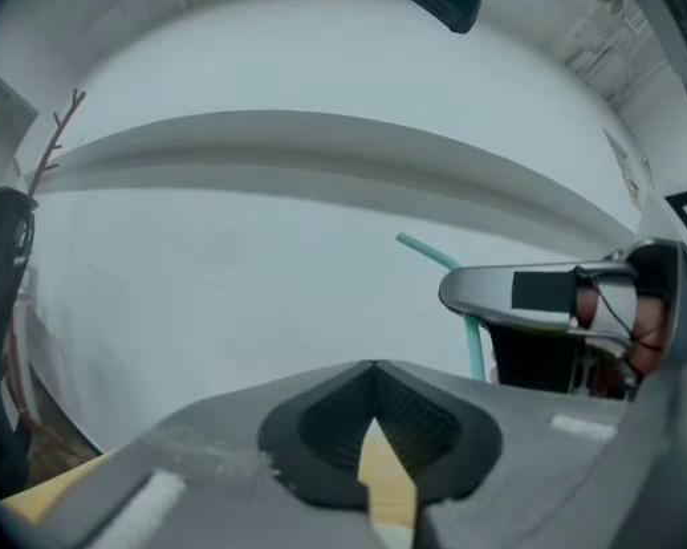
Could you estimate how far the surface at (x=251, y=287) is from the camera?

about 0.492 meters

quick check: the surface at (x=387, y=113) or the surface at (x=535, y=215) closer to cam?

the surface at (x=387, y=113)

Tell me the distance from the viewpoint to the surface at (x=419, y=216).

about 0.501 meters

Looking at this photo, what's the depth of the surface at (x=455, y=169)?

about 0.459 meters

What's the as-the-crow-flies distance from the surface at (x=313, y=90) to the surface at (x=535, y=215)?

about 0.801 meters

